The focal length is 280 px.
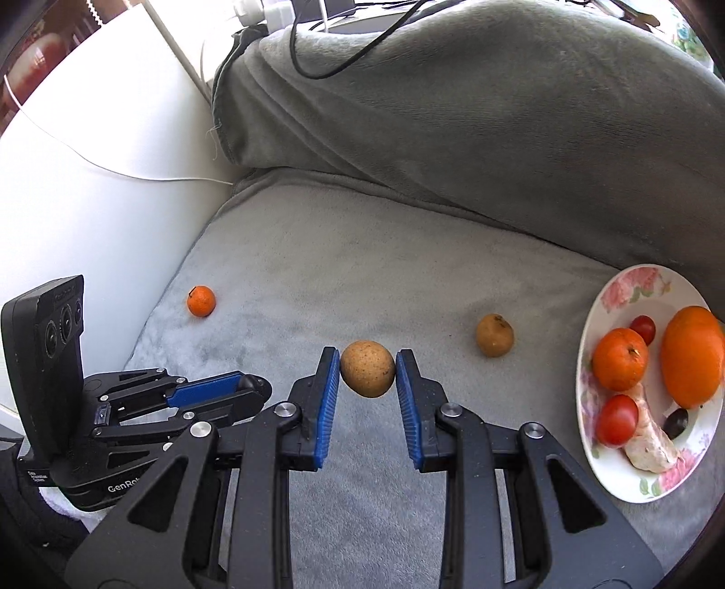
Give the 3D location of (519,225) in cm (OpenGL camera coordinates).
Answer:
(13.5, 5.3, -21.2)

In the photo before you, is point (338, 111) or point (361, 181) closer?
point (338, 111)

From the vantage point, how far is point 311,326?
242mm

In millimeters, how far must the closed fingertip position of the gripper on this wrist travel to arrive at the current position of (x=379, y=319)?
97

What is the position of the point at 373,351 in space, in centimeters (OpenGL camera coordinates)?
(0.4, -2.9, -11.9)

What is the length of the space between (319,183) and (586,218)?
304 millimetres

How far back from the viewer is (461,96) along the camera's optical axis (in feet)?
0.441

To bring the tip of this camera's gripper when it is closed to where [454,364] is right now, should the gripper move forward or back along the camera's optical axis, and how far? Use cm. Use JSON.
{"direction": "forward", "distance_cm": 5.8}

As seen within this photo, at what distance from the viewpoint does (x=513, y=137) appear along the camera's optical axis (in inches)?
5.44

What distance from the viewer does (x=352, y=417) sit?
0.191 metres

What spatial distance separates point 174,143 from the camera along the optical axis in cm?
29.8

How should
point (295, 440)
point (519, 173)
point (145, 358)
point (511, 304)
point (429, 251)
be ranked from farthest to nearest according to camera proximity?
1. point (145, 358)
2. point (429, 251)
3. point (511, 304)
4. point (519, 173)
5. point (295, 440)

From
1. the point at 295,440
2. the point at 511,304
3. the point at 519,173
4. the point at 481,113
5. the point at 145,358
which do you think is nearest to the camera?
the point at 295,440

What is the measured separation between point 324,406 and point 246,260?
275 mm

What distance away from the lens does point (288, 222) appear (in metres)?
0.321

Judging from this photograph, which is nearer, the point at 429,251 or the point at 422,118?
the point at 422,118

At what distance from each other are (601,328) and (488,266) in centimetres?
10.8

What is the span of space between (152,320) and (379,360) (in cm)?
38.5

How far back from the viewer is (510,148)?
0.485 feet

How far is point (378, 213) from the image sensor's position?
28.3 centimetres

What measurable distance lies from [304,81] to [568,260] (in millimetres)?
270

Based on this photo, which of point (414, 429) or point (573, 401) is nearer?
point (414, 429)

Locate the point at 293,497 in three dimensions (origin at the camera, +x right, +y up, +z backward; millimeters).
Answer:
(-54, -165, -166)

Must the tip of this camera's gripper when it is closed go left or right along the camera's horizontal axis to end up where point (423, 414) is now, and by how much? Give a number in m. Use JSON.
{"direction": "right", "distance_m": 0.017}

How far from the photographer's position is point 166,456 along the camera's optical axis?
50 mm

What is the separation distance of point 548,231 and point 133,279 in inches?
19.95

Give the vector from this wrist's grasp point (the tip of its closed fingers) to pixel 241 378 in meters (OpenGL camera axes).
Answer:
(-0.083, -0.025, -0.036)
